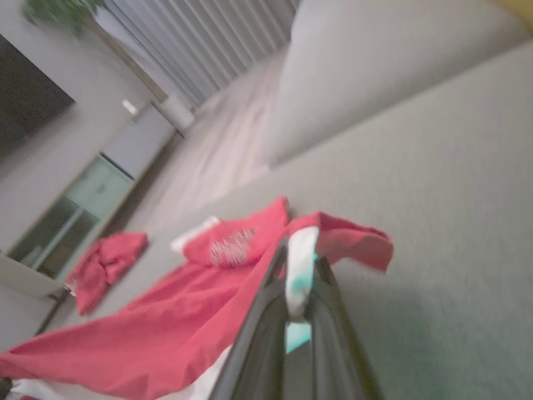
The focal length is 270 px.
Q: Is it the red garment at 111,256 or the dark television at 0,98 that's farther from the camera?
A: the dark television
Q: Looking at the red garment at 111,256, how wide is it?
A: 0.09 m
Q: Please compute the straight-line distance between the red garment at 111,256 and the dark television at 0,98.
A: 2.43 m
